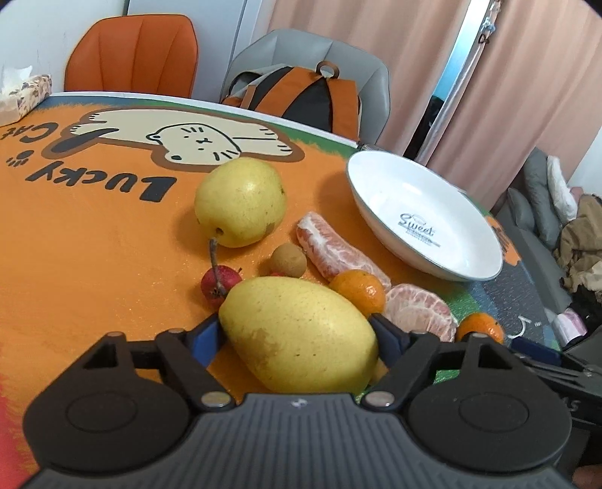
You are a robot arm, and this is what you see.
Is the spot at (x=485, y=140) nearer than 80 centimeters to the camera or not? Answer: nope
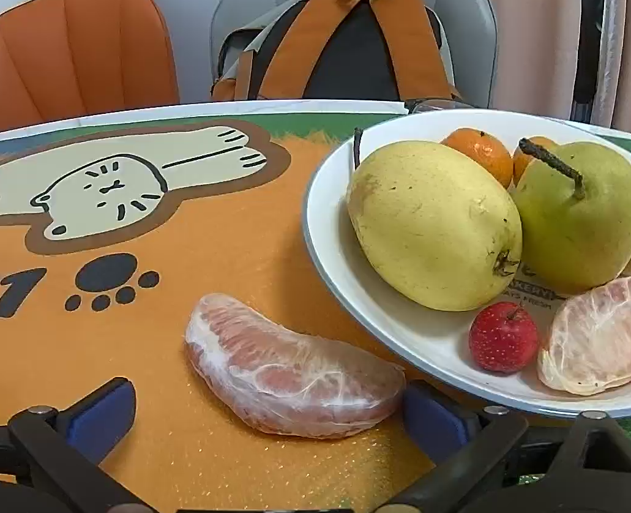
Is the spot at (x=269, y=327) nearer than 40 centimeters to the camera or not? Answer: yep
